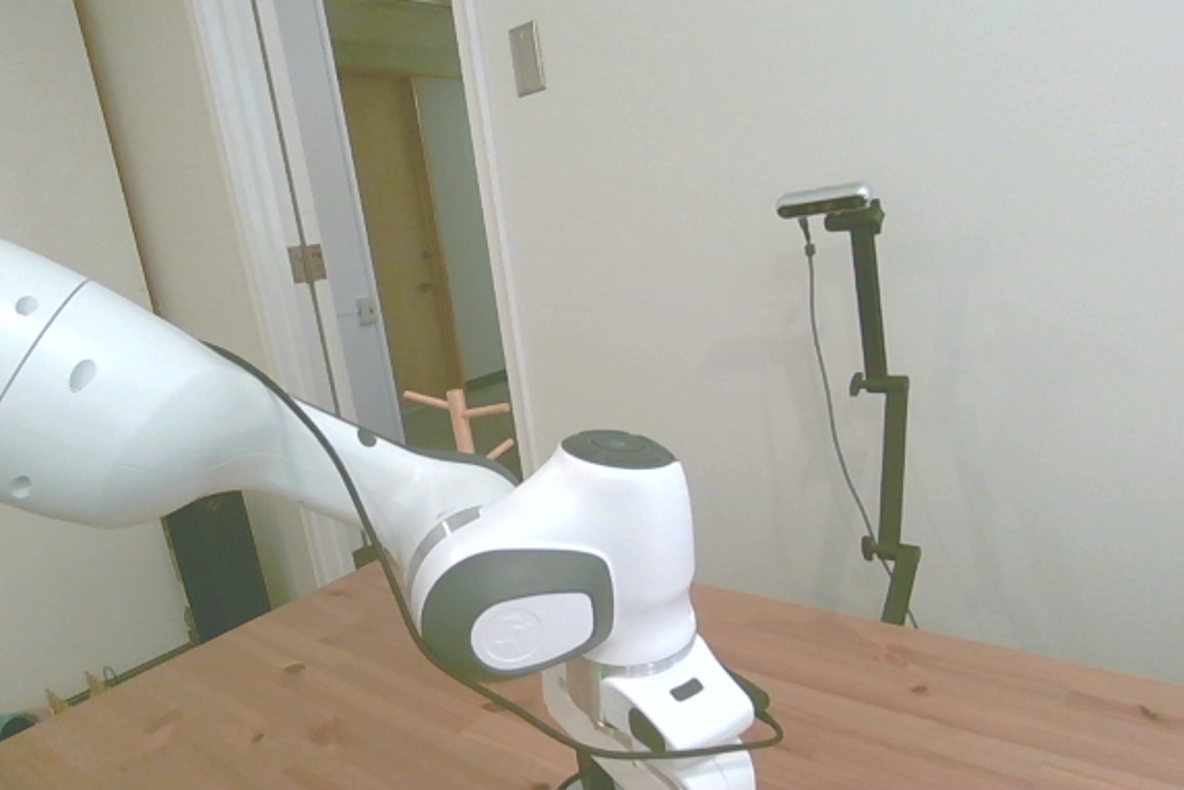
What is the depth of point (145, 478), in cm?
37.0
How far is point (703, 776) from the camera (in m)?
0.475
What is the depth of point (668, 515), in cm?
47.2
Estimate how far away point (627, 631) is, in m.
0.489
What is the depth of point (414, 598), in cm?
46.2
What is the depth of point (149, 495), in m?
0.379
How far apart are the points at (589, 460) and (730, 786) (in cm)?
20.9
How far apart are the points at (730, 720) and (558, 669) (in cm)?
15.7
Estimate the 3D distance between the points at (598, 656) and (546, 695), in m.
0.153
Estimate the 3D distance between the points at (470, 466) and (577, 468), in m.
0.116
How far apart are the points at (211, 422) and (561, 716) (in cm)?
35.5
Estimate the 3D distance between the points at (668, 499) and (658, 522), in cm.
1.4
